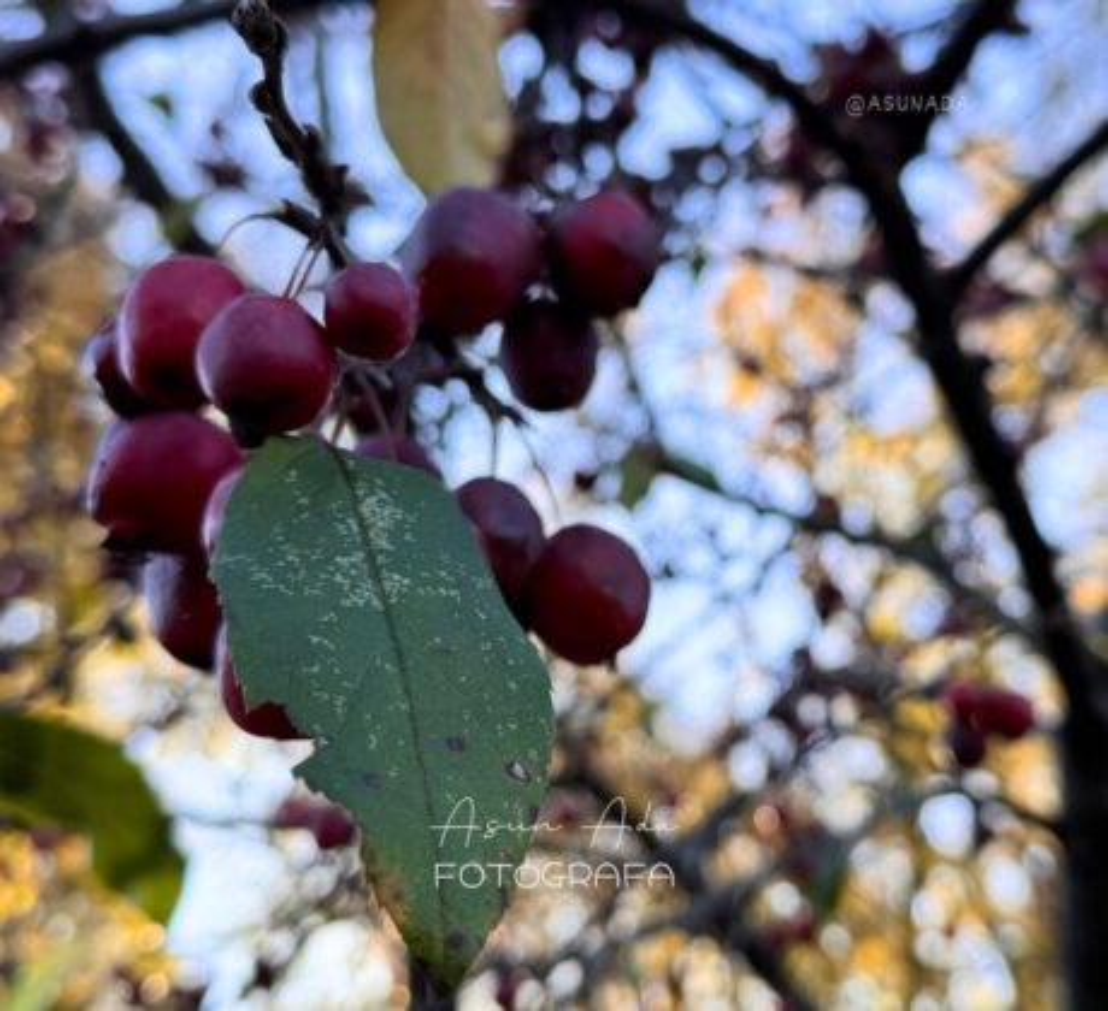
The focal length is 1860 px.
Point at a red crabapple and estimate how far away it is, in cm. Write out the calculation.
Pixel: (157, 480)
Edge pixels: (107, 542), (208, 422)
Size in pixels = sqrt((208 - 107)^2 + (542 - 422)^2) = 157 px
Actual size: about 1.9 cm
Distance from the camera = focal length * actual size / size in pixels = 1860 * 1.9 / 157 = 22.5 cm
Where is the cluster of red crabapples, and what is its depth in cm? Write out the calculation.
Pixel: (299, 376)
Edge pixels: (92, 473), (646, 285)
Size in pixels = sqrt((646 - 92)^2 + (473 - 285)^2) = 585 px
Actual size: about 7.0 cm
Distance from the camera = focal length * actual size / size in pixels = 1860 * 7.0 / 585 = 22.3 cm
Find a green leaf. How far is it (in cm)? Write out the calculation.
Pixel: (393, 675)
Edge pixels: (292, 439), (480, 949)
Size in pixels = sqrt((480 - 292)^2 + (949 - 439)^2) = 544 px
Actual size: about 5.7 cm
Distance from the camera = focal length * actual size / size in pixels = 1860 * 5.7 / 544 = 19.5 cm
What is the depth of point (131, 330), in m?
0.22
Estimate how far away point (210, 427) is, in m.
0.22
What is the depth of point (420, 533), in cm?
20.6
